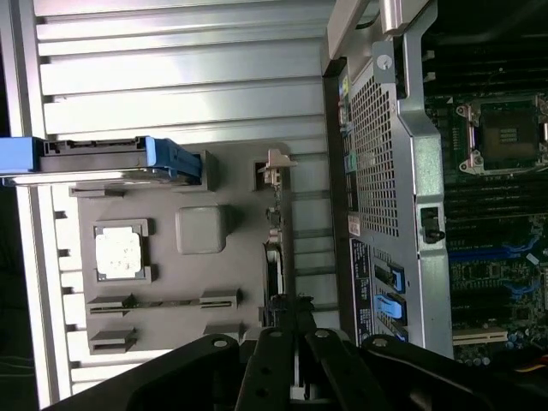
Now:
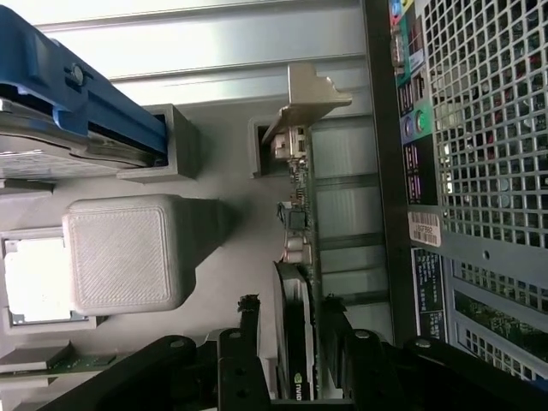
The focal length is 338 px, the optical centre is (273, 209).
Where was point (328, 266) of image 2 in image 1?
[299, 249]
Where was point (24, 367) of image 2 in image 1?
[108, 305]
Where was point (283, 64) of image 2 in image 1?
[271, 118]
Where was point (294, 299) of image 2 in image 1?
[273, 261]
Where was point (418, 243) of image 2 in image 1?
[352, 235]
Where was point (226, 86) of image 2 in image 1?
[234, 131]
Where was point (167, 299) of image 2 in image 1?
[217, 247]
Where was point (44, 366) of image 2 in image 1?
[120, 305]
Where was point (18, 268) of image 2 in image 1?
[103, 245]
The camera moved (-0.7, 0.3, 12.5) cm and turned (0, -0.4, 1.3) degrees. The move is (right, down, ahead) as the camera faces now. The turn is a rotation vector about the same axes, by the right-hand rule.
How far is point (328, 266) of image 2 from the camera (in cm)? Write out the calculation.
Same point in image 1: (299, 249)
Lens distortion: small
Corrected for the turn = (299, 249) rotated by (0, 0.4, -1.3) degrees = (302, 248)
Disparity in x = 302 - 328 = -26 px
Pixels from centre = 302 - 273 = 29 px
Depth = (focal length * move right - pixels from centre * move ahead) / disparity = (338 * (-0.7) - 29 * 12.5) / (-26) = (-236.6 - 362.5) / (-26) = -599.1 / (-26) = 23.0 cm
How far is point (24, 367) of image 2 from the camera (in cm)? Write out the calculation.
Same point in image 1: (108, 305)
Lens distortion: small
Corrected for the turn = (108, 305) rotated by (0, 0.4, -1.3) degrees = (113, 308)
Disparity in x = 113 - 24 = 89 px
Pixels from centre = 113 - 273 = -160 px
Depth = (focal length * move right - pixels from centre * move ahead) / disparity = (338 * (-0.7) - (-160) * 12.5) / 89 = (-236.6 - (-2000)) / 89 = 1763.4 / 89 = 19.8 cm
